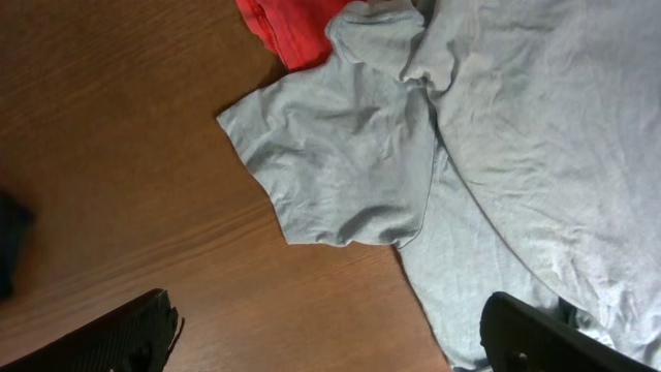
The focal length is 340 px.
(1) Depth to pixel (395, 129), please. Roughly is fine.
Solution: 28 centimetres
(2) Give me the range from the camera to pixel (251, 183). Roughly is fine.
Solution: 31 centimetres
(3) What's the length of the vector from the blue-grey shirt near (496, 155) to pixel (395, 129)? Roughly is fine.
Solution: 9 centimetres
